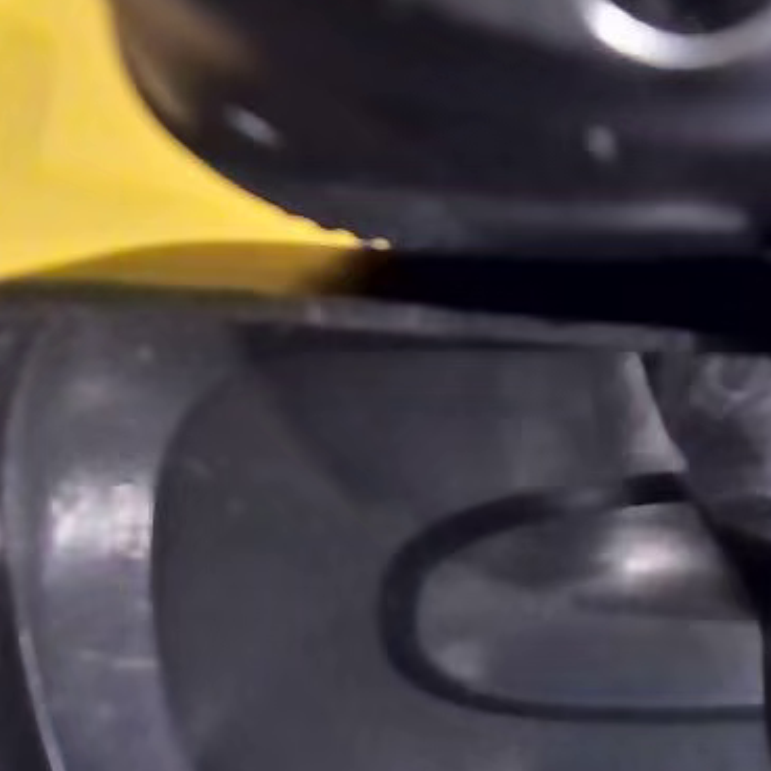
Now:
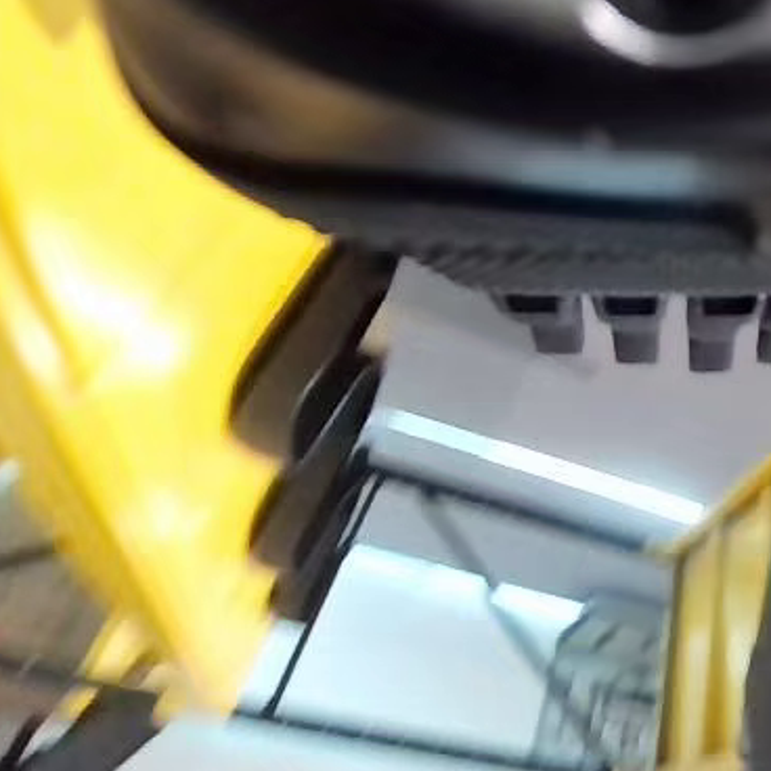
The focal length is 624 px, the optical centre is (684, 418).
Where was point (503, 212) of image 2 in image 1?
on the gripper
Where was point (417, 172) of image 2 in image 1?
on the gripper
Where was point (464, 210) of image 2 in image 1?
on the gripper
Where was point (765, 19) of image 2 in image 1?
moved
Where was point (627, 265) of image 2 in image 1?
moved
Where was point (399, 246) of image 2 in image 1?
on the gripper
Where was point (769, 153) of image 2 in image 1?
on the gripper
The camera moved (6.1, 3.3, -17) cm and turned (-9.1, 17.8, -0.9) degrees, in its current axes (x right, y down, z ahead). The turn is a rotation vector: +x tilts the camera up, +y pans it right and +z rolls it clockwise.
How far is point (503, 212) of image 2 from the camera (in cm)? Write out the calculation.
In image 1: it moves with the camera, so can't triangulate
Depth by eye ≈ 5.5 cm
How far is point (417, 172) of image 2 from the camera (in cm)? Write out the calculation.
In image 1: it moves with the camera, so can't triangulate
Depth by eye ≈ 5.1 cm
